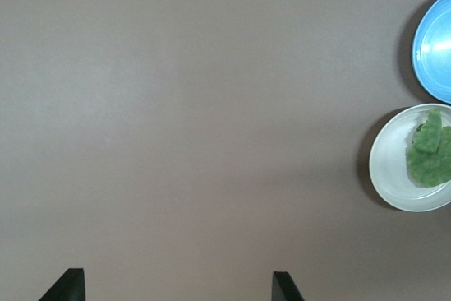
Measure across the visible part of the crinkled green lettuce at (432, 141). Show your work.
True span: about 14.3 cm
Edge pixels: (432, 108), (432, 186)
Span in pixels = 186 - 108 = 78 px
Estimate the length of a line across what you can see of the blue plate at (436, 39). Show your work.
True span: about 15.3 cm
Edge pixels: (435, 2), (435, 96)
Span in pixels = 96 - 2 = 94 px
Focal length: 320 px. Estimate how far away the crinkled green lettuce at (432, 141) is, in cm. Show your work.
Depth = focal length * true span / span in pixels = 320 * 14.3 / 78 = 58.7 cm
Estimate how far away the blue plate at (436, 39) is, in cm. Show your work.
Depth = focal length * true span / span in pixels = 320 * 15.3 / 94 = 52.1 cm
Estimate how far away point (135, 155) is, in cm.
59.9
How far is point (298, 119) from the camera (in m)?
0.581
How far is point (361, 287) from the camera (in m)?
0.643
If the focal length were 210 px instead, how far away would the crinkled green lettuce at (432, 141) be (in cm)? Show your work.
Depth = focal length * true span / span in pixels = 210 * 14.3 / 78 = 38.5 cm
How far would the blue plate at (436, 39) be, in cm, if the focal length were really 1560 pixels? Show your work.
Depth = focal length * true span / span in pixels = 1560 * 15.3 / 94 = 253.9 cm
